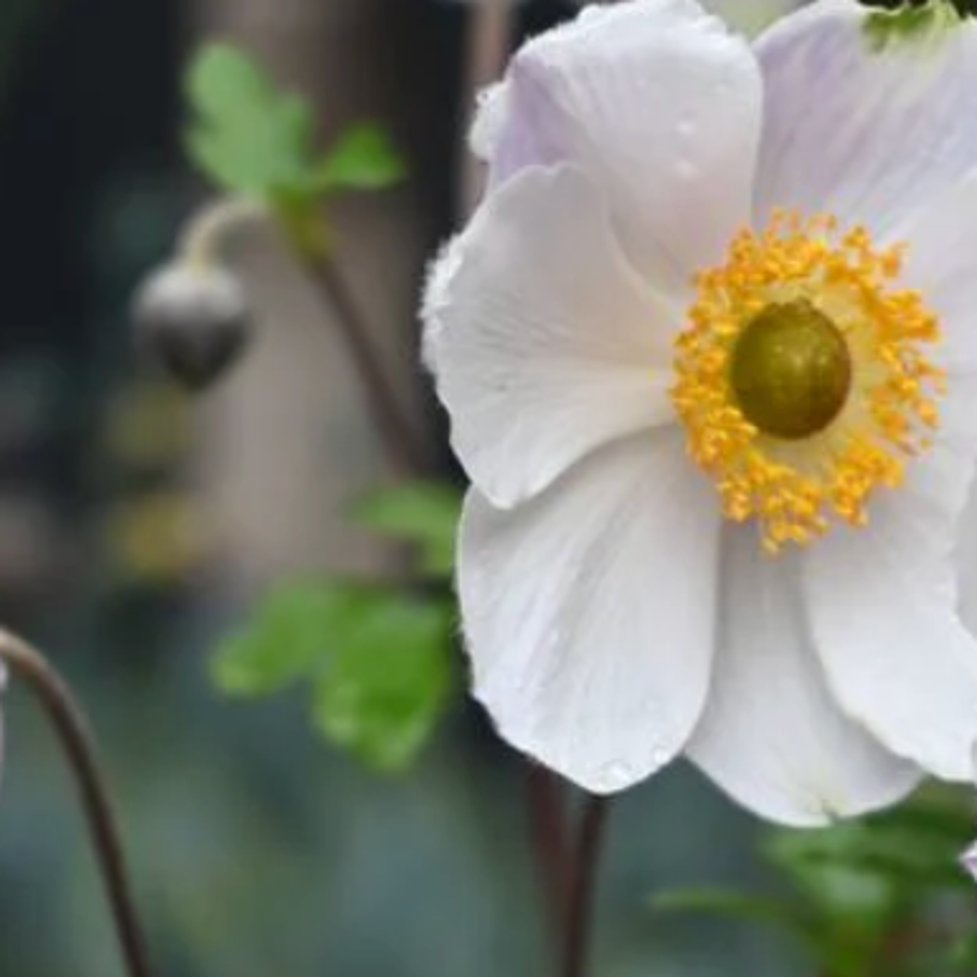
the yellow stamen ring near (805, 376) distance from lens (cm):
47.9
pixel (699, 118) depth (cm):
46.9
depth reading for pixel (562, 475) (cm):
48.0
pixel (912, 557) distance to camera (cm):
48.6
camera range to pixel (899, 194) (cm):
47.9
